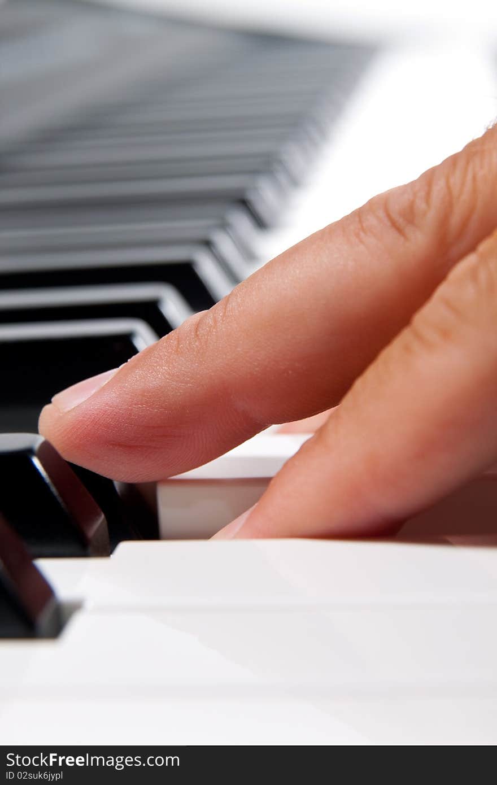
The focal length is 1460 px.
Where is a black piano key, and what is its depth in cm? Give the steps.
Position in the image: (120, 509)
Edges: (70, 463), (157, 539)
Span in pixels = √((157 - 70)² + (539 - 463)²) = 116 px
Real span ≈ 1.7 cm
Depth = focal length × real span / span in pixels = 1460 × 1.7 / 116 = 21.4 cm
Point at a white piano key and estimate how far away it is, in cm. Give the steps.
Position in the image: (221, 487)
Edges: (160, 527), (308, 433)
Span in pixels = √((308 - 160)² + (527 - 433)²) = 175 px
Real span ≈ 2.6 cm
Depth = focal length × real span / span in pixels = 1460 × 2.6 / 175 = 21.7 cm
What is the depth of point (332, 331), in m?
0.22
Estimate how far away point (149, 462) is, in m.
0.22
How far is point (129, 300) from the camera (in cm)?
27.4
